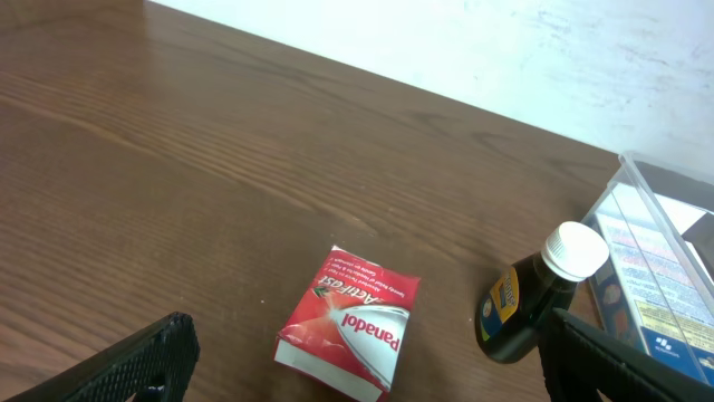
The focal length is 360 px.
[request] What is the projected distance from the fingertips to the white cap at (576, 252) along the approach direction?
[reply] Around 3.9 in
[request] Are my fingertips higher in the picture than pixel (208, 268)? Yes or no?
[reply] No
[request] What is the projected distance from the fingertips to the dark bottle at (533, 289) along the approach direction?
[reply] Around 4.2 in
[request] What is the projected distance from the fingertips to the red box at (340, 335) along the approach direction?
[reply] Around 3.5 in
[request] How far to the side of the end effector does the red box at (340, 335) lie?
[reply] Left 0.4 in
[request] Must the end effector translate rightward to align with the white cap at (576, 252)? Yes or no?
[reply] Yes
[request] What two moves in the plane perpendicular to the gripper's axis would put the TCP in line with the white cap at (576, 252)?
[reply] Right 4.8 in and down 1.7 in
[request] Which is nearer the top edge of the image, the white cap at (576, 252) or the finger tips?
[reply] The white cap at (576, 252)
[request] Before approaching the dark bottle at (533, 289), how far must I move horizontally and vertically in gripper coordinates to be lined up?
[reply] Right 4.3 in and down 3.0 in
